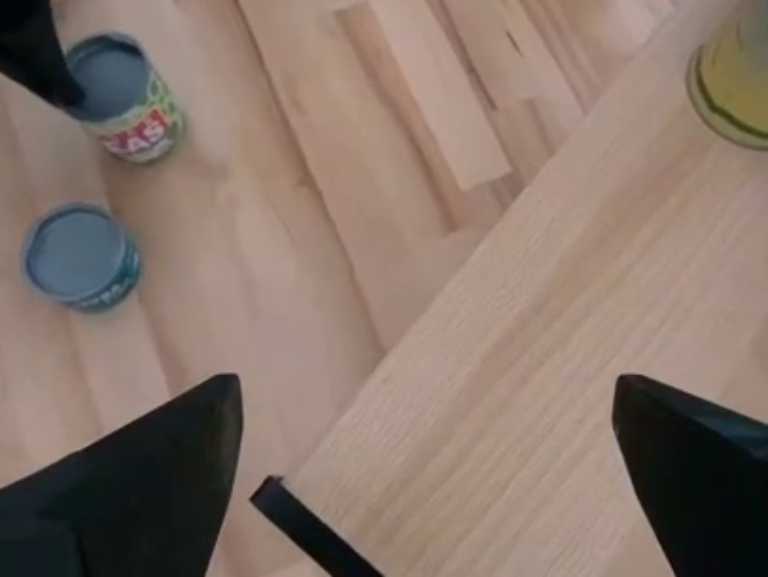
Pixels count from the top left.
Q: Tell me the distance from the viewpoint to the can @ (129,114). No need to be exact.
A: Approx. 38 cm
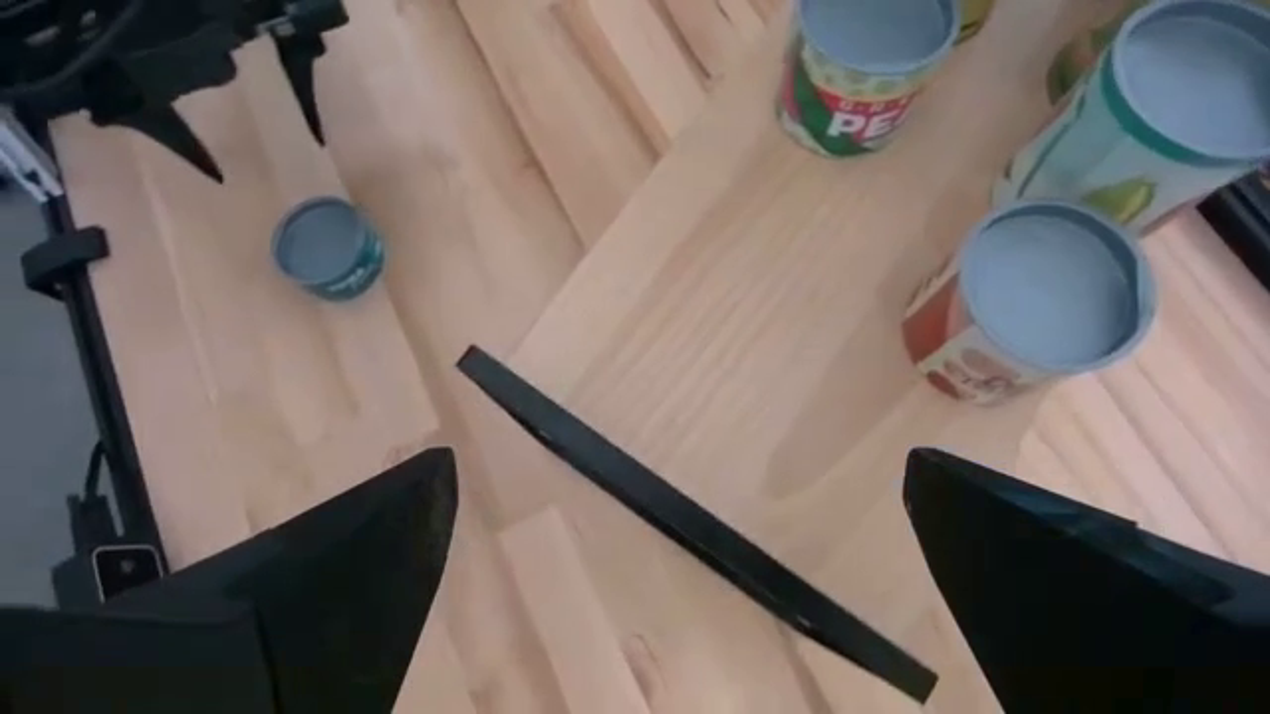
Q: Tell me the distance from the viewpoint to the grey-topped can @ (1157,135). No need to be exact.
A: Approx. 20 cm
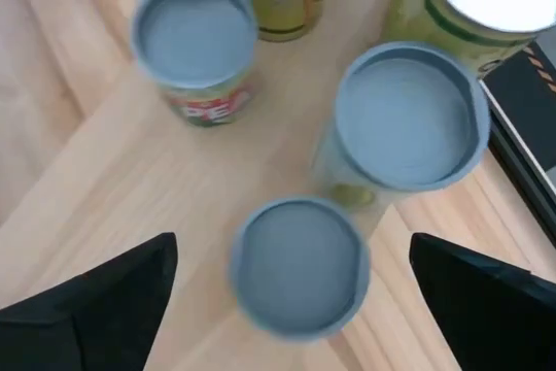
Q: Tell me the distance from the viewpoint to the grey round lid @ (301,268). No need to be exact.
A: Approx. 16 cm
